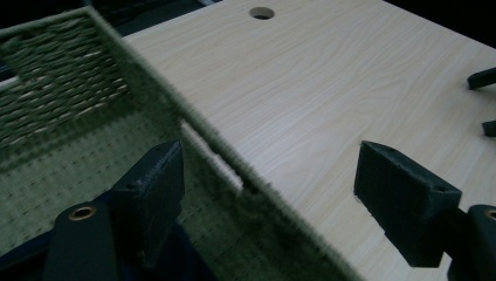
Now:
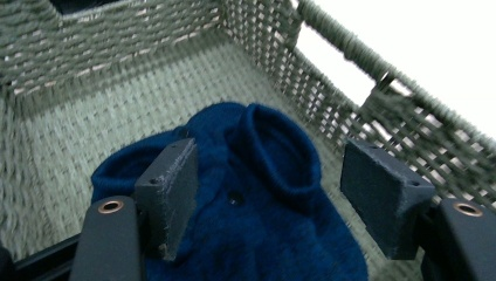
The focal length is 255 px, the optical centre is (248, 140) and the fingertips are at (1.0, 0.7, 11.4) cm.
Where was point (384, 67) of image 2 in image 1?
[241, 167]
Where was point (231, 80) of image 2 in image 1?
[136, 154]
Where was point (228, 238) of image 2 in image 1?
out of view
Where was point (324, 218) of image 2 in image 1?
out of view
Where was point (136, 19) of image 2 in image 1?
[21, 102]
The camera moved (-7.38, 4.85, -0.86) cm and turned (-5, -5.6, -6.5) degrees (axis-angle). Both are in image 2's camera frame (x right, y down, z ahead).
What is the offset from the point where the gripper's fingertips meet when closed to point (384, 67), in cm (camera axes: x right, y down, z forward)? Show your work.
Same point in image 1: (241, 167)
Lens distortion: small
Corrected for the turn = (241, 167) rotated by (5, 5.6, 6.5) degrees = (264, 145)
Parallax in x = 264 − 384 = -120 px
Pixels from centre = 264 − 248 = 16 px
Depth = (focal length × move right − pixels from centre × move ahead) / parallax = (255 × (-7.38) − 16 × (-0.86)) / (-120) = (-1881.9 − (-13.76)) / (-120) = -1868.14 / (-120) = 15.6 cm
Right of the camera = (x − centre x) × depth / focal length = (384 − 248) × 15.6 / 255 = 8.3 cm
Down from the camera = (y − centre y) × depth / focal length = (67 − 140) × 15.6 / 255 = -4.5 cm
From the fingertips = (right, down, depth) − fingertips = (8.3, -4.5, 15.6) − (1.0, 0.7, 11.4) = (7.3, -5.2, 4.2) cm
If I closed now, would that point be between the fingertips? no
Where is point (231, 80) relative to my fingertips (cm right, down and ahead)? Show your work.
Same point in image 1: (136, 154)
Lens distortion: small
Corrected for the turn = (136, 154) rotated by (5, 5.6, 6.5) degrees = (165, 121)
Parallax in x = 165 − 231 = -66 px
Pixels from centre = 165 − 248 = -83 px
Depth = (focal length × move right − pixels from centre × move ahead) / parallax = (255 × (-7.38) − (-83) × (-0.86)) / (-66) = (-1881.9 − 71.38) / (-66) = -1953.28 / (-66) = 29.6 cm
Right of the camera = (x − centre x) × depth / focal length = (231 − 248) × 29.6 / 255 = -2.0 cm
Down from the camera = (y − centre y) × depth / focal length = (80 − 140) × 29.6 / 255 = -7.0 cm
From the fingertips = (right, down, depth) − fingertips = (-2.0, -7.0, 29.6) − (1.0, 0.7, 11.4) = (-3.0, -7.7, 18.2) cm
If I closed now, would that point be between the fingertips? no
